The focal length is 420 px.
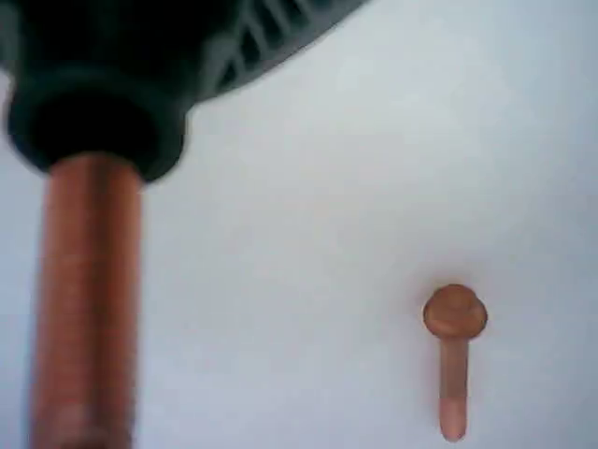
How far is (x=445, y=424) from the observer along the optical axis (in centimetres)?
20.1

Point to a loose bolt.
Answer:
(455, 359)

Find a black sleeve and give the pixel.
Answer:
[85, 104]
